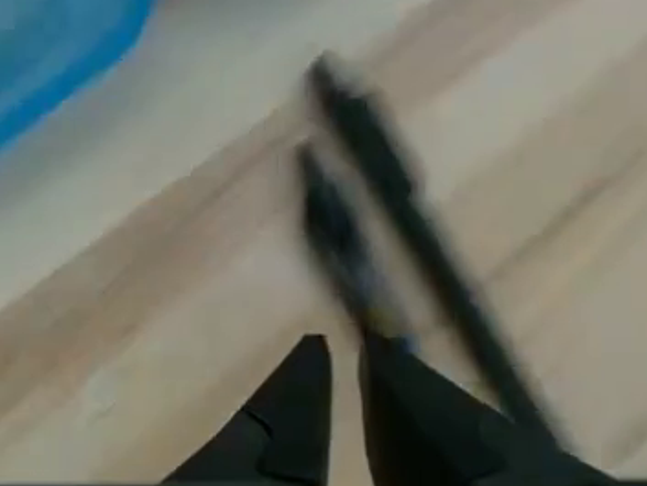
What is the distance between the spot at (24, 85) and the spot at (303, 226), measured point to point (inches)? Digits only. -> 2.9
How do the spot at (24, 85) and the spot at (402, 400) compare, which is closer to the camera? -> spot at (402, 400)
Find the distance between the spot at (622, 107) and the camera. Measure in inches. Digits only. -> 6.9
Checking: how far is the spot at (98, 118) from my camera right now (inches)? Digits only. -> 5.5
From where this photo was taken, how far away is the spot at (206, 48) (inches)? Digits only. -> 5.7
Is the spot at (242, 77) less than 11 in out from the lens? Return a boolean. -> true
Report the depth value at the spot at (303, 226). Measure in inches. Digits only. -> 5.9
